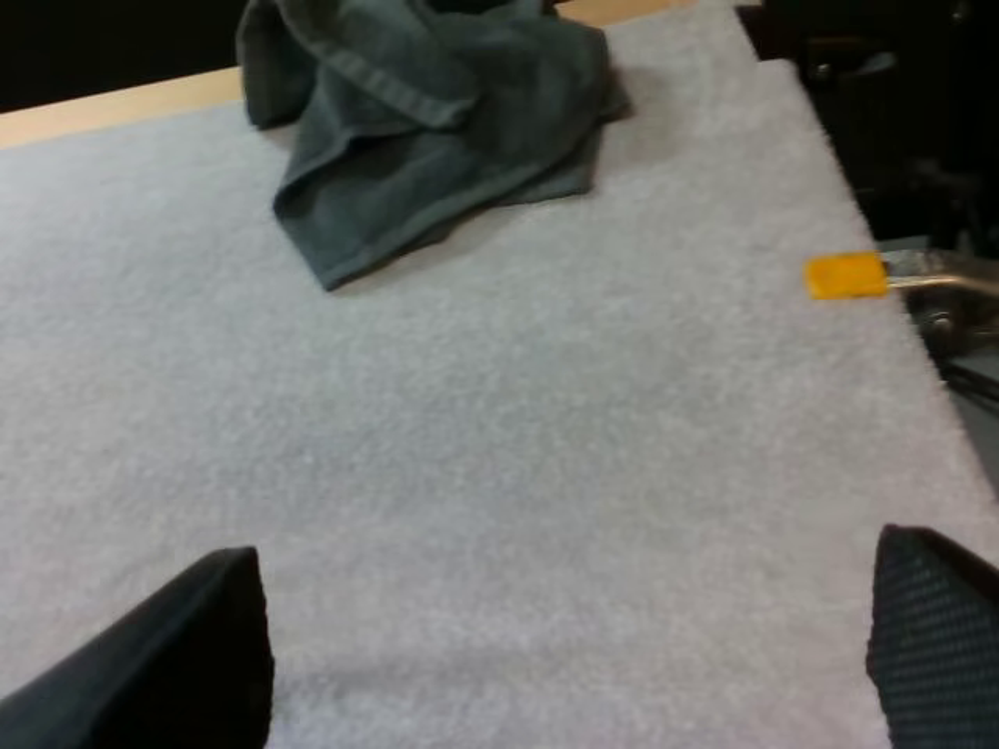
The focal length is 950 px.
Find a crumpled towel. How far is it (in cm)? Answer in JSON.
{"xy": [430, 127], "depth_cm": 56.5}
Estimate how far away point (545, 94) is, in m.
0.560
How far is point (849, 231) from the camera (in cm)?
48.4
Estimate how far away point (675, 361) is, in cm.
44.6
